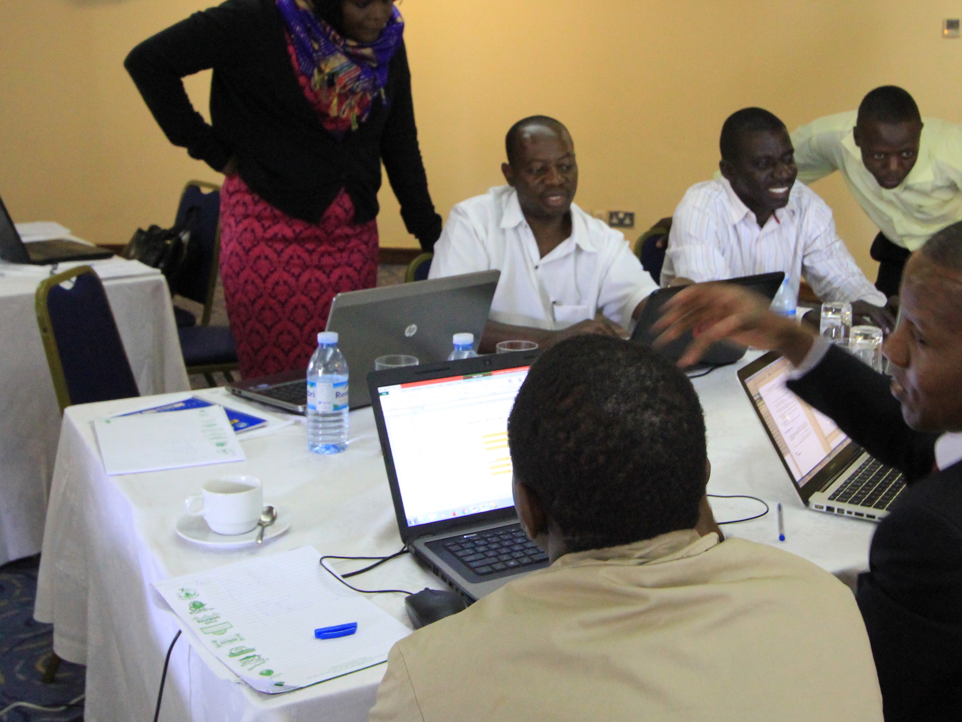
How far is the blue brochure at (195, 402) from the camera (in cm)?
236.3
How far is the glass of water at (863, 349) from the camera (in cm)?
284.0
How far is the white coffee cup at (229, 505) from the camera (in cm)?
177.7
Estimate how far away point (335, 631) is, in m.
1.496
